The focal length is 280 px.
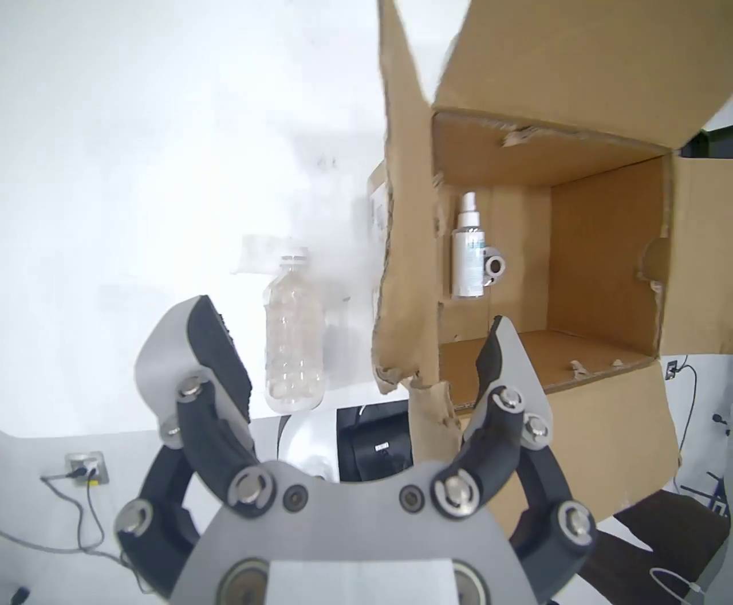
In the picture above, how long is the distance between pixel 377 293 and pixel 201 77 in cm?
31.5

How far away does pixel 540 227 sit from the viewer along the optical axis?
412mm

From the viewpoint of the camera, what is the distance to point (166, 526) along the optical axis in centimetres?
6.5

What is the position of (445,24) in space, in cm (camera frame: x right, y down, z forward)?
(11.8, -37.3, 33.6)

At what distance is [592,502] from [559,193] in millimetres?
396

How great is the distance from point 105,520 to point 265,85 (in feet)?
4.443

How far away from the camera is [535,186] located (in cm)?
39.3

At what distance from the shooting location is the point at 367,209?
34.4cm

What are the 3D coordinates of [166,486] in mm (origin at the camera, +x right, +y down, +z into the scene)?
(-54, 52, 74)

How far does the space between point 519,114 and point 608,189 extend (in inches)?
9.07

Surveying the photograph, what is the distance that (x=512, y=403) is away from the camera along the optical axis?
8.3cm

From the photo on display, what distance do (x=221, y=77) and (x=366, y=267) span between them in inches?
10.55

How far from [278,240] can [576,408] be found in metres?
0.354

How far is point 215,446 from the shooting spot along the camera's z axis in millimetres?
69

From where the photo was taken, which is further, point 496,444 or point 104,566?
point 104,566

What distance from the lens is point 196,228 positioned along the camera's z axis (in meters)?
0.299

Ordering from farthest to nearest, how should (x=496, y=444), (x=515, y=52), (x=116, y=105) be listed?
(x=116, y=105), (x=515, y=52), (x=496, y=444)

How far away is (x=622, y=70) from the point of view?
0.581 feet

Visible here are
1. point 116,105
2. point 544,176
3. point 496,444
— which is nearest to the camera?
point 496,444

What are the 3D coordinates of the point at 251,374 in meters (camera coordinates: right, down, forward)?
(-0.128, 0.085, 0.332)

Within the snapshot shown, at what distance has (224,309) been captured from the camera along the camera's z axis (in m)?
0.316

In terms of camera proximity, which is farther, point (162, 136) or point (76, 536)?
point (76, 536)
